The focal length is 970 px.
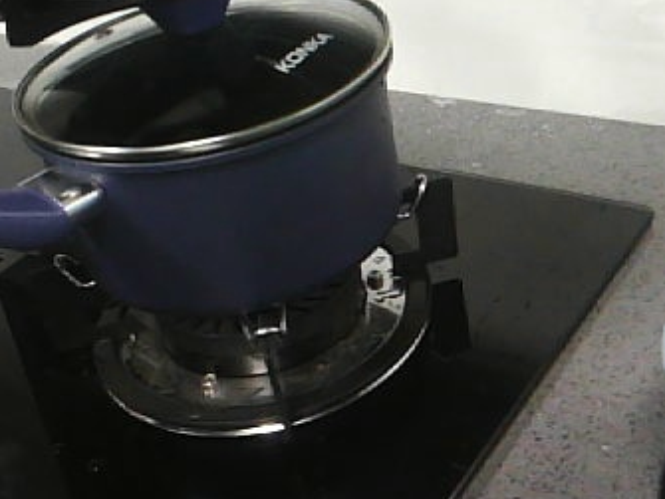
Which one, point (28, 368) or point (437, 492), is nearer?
point (437, 492)

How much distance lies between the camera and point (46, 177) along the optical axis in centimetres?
40.1

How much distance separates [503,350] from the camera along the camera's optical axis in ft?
1.538

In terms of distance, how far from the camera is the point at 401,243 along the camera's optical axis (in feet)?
1.699

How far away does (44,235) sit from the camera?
1.248 ft

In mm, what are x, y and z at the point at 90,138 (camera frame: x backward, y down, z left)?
(-395, -45, 98)

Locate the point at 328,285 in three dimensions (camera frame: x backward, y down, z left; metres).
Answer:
(-0.469, 0.017, 0.002)

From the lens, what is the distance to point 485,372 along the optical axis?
1.505ft

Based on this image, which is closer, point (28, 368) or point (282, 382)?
point (282, 382)

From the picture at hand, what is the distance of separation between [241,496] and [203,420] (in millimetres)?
44

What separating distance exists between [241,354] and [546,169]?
0.831ft

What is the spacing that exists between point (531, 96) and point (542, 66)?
0.085ft

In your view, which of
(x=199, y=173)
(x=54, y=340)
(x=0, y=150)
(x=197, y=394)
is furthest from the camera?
(x=0, y=150)

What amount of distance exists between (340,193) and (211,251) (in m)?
0.059

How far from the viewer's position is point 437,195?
19.40 inches

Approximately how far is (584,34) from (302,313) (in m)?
0.294

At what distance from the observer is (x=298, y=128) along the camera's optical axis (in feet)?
1.251

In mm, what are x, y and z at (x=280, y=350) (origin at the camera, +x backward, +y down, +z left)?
(-451, 47, 24)

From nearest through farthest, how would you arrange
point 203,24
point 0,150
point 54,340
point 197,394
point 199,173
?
point 199,173
point 203,24
point 197,394
point 54,340
point 0,150

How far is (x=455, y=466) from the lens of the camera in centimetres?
41.3

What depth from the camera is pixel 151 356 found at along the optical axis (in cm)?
48.4

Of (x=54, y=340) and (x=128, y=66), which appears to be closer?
(x=128, y=66)

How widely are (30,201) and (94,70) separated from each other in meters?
0.087
